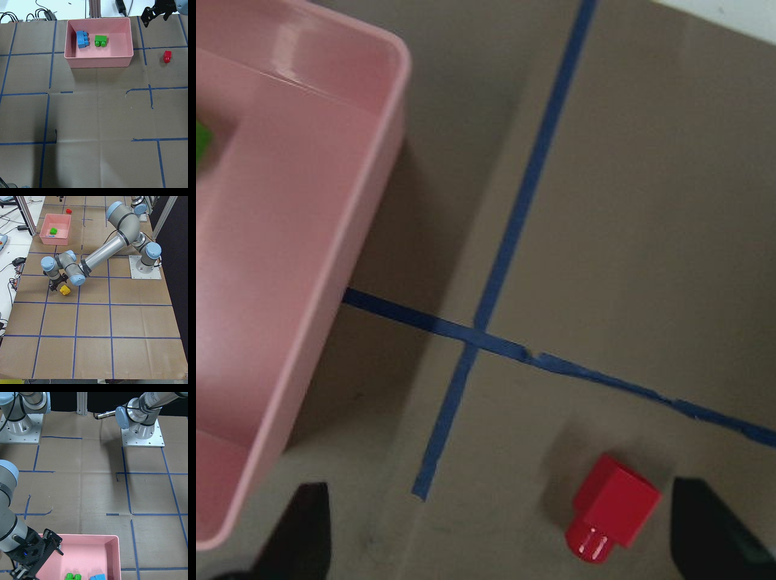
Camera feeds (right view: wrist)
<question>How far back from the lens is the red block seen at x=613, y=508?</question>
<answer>32.3 centimeters.</answer>
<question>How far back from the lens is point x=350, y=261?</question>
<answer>31.3 centimeters.</answer>
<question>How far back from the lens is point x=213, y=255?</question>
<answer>33.6 centimeters.</answer>
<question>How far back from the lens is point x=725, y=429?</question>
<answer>35.7 centimeters.</answer>
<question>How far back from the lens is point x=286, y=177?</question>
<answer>33.9 centimeters.</answer>
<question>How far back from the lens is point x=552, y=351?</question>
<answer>35.1 centimeters.</answer>
